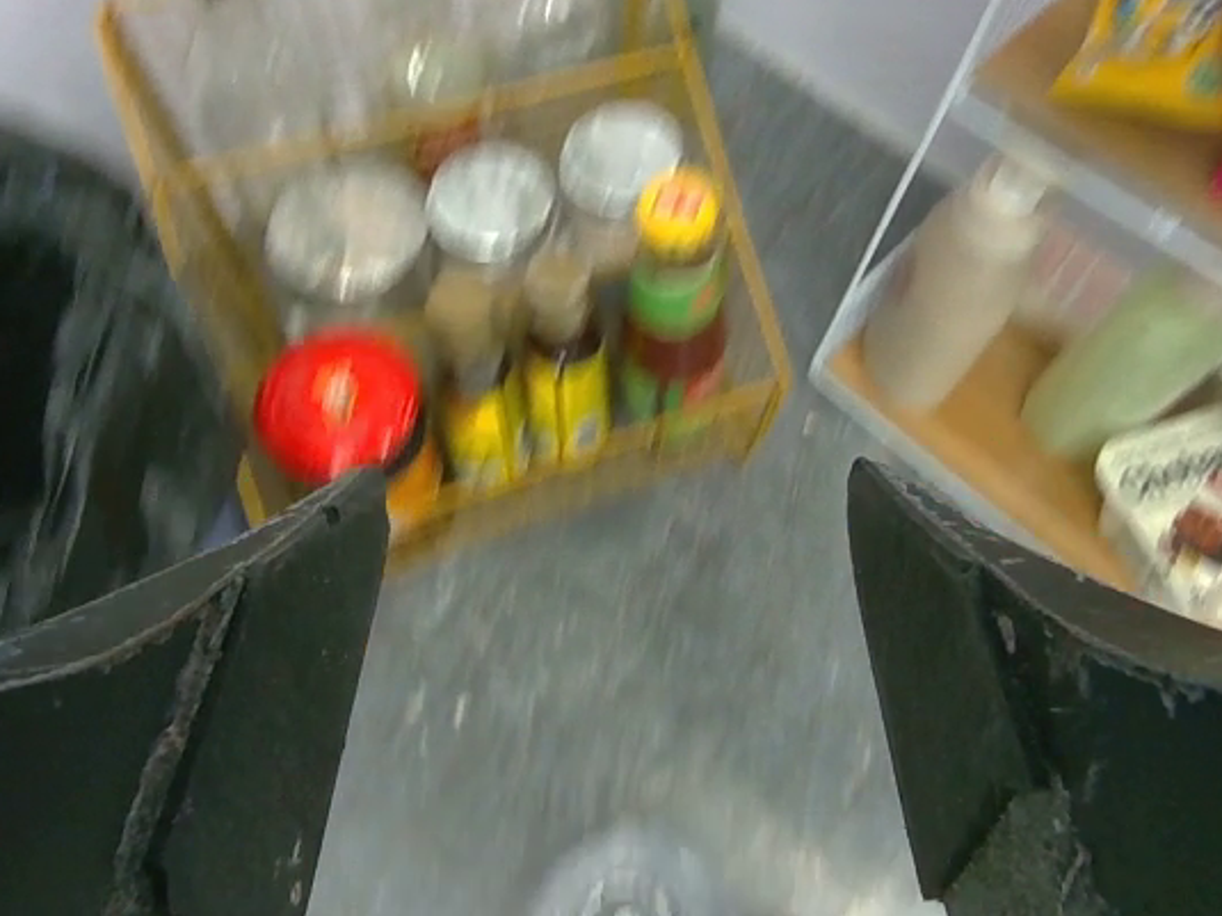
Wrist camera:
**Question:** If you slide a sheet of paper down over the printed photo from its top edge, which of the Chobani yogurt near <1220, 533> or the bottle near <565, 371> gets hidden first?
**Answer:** The bottle

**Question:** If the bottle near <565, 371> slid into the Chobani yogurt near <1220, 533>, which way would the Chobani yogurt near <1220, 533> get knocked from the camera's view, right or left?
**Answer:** Right

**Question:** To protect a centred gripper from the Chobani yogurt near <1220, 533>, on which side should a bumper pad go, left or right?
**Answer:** Right

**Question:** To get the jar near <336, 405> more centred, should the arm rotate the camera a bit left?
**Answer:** Yes

